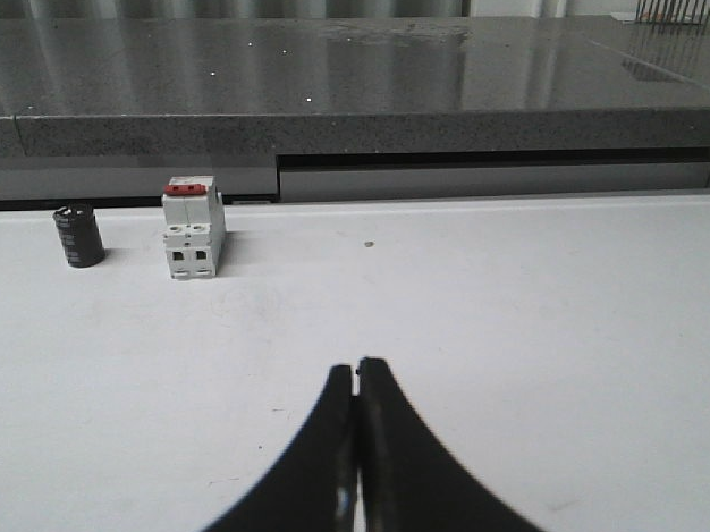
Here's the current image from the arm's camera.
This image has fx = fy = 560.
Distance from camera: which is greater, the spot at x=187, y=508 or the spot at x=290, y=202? spot at x=290, y=202
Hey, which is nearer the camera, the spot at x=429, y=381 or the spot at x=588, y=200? spot at x=429, y=381
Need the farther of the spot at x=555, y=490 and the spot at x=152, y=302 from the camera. spot at x=152, y=302
